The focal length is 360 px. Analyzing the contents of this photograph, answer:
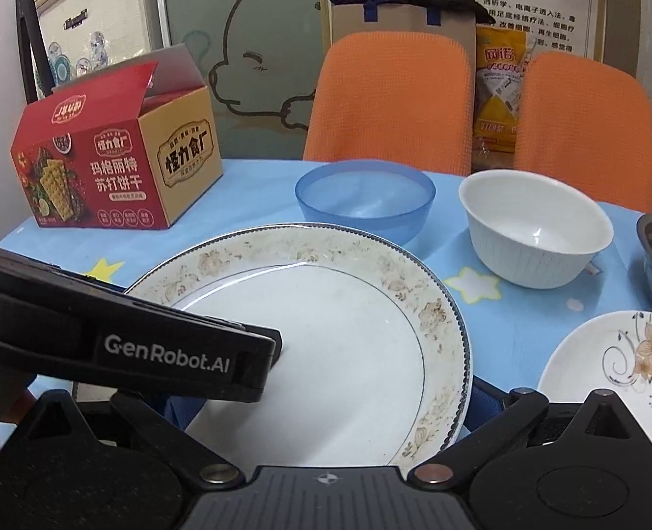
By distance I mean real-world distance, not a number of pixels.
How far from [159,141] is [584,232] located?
0.347m

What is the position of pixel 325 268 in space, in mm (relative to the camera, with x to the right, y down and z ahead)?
(0, 2, 187)

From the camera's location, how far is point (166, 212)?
30.5cm

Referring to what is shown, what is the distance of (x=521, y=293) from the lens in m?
0.215

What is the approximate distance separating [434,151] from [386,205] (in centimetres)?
47.1

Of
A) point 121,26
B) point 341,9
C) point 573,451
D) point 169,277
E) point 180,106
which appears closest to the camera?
point 573,451

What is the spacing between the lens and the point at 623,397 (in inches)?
5.40

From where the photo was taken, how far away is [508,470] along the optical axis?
0.051 m

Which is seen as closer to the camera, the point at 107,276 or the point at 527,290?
the point at 527,290

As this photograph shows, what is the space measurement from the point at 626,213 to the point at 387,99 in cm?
54.9

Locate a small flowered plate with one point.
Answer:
[639, 376]

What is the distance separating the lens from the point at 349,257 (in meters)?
0.182

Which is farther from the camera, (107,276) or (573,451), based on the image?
(107,276)

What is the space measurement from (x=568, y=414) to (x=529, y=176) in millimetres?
230

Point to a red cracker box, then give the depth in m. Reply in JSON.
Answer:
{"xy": [119, 175], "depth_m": 0.284}

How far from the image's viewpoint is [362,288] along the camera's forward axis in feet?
0.569

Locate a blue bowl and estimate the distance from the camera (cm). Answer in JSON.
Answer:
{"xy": [364, 199], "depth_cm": 30.8}

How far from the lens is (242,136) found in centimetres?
147.6

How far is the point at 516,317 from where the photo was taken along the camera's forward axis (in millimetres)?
200

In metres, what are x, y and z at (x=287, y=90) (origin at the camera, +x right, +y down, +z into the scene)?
(-0.149, -0.675, 1.304)

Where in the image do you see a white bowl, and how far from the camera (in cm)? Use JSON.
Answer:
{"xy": [536, 229], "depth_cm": 25.9}
